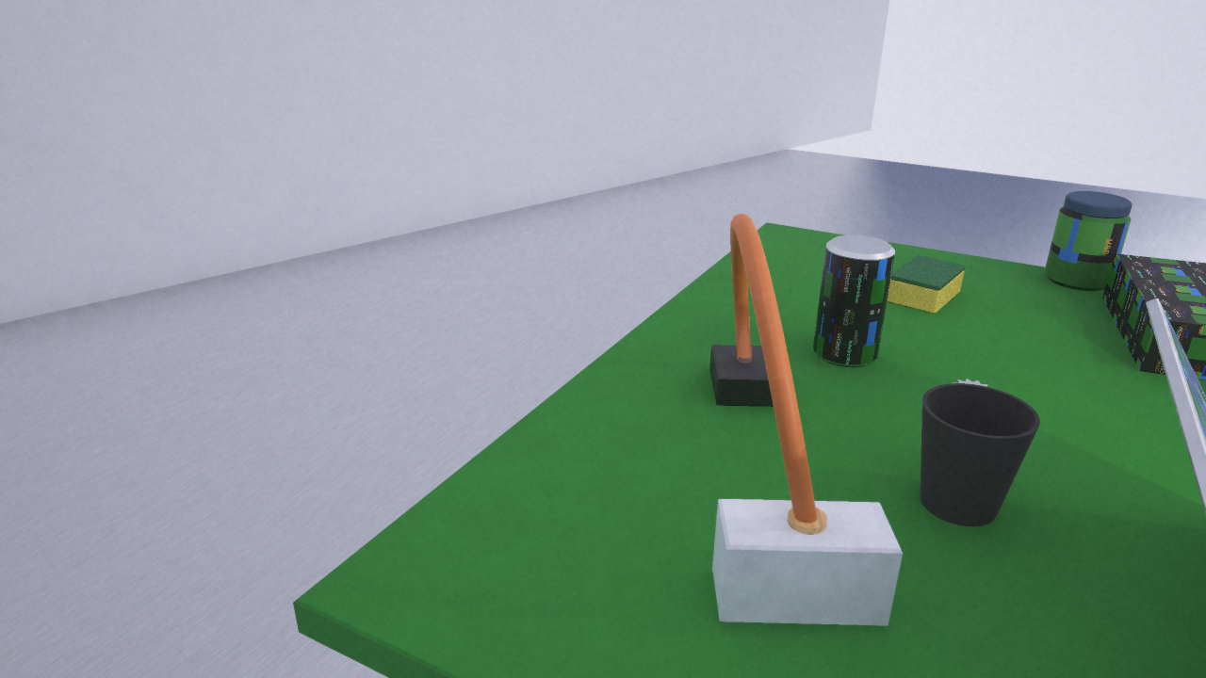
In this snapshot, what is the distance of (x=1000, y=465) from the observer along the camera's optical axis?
592 mm

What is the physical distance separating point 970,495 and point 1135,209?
440.3cm

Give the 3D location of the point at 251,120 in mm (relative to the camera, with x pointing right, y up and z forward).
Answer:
(-1327, 826, 3173)

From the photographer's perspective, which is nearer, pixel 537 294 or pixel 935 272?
pixel 935 272

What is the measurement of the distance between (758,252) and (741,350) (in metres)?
0.28

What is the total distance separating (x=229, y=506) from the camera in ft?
6.41

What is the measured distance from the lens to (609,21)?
13.506 feet

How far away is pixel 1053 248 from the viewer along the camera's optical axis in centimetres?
106.5

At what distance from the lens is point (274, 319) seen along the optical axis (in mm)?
2909

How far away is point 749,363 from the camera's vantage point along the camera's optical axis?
0.79m

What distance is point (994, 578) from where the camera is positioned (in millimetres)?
574

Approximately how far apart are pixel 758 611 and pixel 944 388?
0.24 m

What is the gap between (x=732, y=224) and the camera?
1.998ft

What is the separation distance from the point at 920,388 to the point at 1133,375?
228 millimetres

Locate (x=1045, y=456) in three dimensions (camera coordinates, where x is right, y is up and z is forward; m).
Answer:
(0.374, -0.099, 0.711)

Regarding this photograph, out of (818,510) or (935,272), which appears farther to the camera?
(935,272)

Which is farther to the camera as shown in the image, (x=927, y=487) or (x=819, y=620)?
(x=927, y=487)
